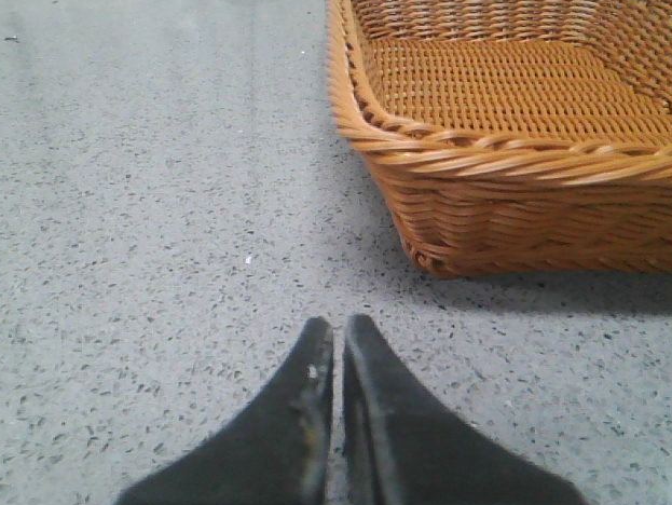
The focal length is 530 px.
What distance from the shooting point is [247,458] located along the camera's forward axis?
0.201ft

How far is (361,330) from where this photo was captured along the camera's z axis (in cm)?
10.4

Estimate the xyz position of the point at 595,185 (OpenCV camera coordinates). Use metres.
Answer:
(0.074, -0.019, 0.151)

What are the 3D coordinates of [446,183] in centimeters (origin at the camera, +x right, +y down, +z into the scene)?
(3.3, -2.0, 15.8)

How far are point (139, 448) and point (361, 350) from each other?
0.086 metres

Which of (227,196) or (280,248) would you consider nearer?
(280,248)

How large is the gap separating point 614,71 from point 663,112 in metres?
0.070

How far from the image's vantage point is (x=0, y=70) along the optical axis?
364 mm

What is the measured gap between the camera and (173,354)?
0.173 m

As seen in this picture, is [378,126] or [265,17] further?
[265,17]

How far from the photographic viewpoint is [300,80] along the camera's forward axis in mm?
374

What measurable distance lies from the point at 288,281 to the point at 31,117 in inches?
8.24

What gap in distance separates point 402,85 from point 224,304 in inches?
8.36

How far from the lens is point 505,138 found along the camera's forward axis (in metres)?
0.149

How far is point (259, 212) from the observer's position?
237mm

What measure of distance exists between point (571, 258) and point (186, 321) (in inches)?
5.48

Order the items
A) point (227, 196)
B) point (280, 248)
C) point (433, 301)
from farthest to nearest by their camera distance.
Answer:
point (227, 196) → point (280, 248) → point (433, 301)

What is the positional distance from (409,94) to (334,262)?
0.164 metres

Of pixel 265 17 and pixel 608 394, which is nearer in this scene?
pixel 608 394

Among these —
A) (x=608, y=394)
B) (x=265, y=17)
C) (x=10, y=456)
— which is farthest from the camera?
(x=265, y=17)

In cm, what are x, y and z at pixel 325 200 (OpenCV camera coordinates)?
(-0.5, -2.4, 24.7)

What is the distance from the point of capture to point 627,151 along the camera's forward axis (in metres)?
0.150

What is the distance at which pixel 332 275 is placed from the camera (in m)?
0.205
